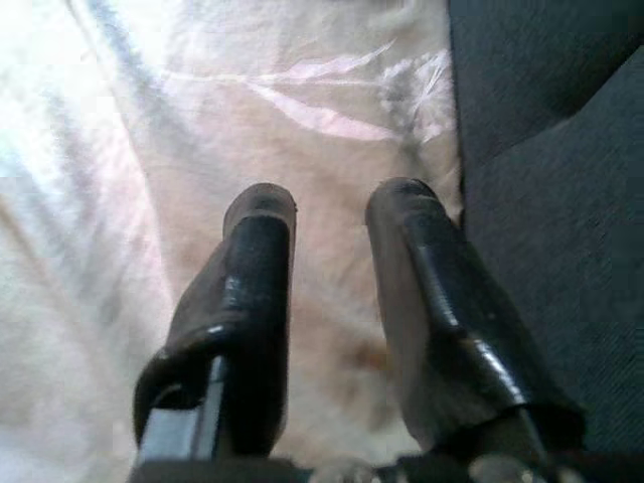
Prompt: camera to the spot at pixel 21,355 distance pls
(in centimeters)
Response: 17.7

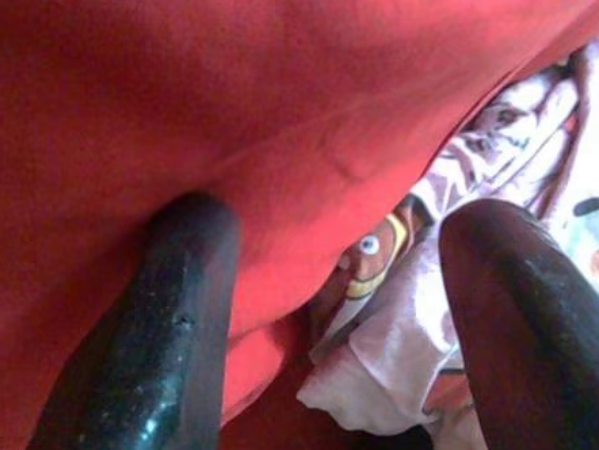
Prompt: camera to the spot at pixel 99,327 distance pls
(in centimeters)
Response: 7.0

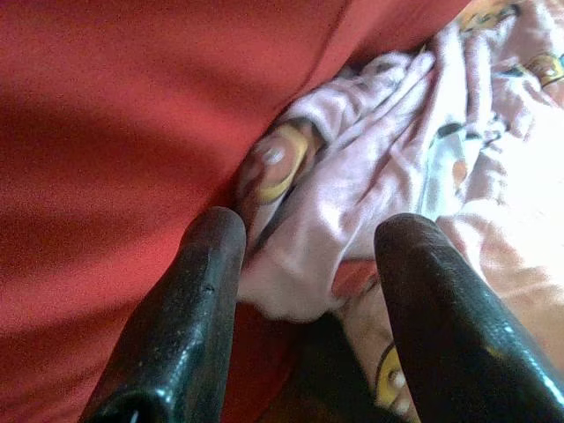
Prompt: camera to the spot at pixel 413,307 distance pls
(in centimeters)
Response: 7.9

